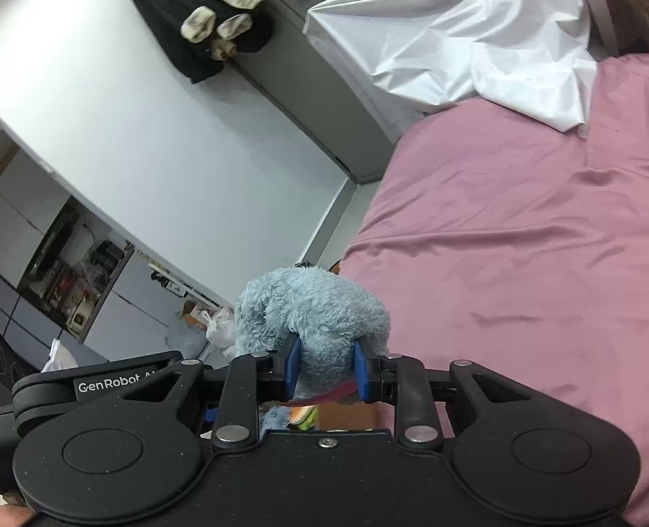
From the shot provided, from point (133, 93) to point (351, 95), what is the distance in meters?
0.929

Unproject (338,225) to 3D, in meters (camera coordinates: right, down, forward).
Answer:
(0.072, -0.191, 1.614)

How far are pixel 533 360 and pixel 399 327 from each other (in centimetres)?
16.5

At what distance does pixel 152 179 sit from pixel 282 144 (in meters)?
0.640

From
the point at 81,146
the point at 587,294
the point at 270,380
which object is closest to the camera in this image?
the point at 270,380

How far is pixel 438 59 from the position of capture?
0.542 meters

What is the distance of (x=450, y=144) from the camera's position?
46.7 cm

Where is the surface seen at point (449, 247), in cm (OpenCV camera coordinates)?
(14.7, -1.9, 36.1)

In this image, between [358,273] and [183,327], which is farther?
[183,327]

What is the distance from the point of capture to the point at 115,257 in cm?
215.8

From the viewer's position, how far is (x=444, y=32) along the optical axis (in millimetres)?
549

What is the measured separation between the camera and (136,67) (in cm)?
101.8

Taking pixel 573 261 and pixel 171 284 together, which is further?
pixel 171 284

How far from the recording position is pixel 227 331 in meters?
1.322

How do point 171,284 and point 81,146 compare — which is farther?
point 171,284

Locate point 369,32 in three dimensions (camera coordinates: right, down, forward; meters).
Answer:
(0.101, -0.520, 0.581)

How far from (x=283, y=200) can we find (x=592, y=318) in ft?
4.570

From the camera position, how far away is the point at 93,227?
2.209 m

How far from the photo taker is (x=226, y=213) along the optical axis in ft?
4.319

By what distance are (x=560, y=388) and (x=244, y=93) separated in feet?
5.165

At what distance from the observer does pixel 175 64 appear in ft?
3.430

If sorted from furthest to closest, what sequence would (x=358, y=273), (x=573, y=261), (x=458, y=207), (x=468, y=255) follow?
(x=358, y=273)
(x=458, y=207)
(x=468, y=255)
(x=573, y=261)

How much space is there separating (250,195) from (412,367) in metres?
1.377
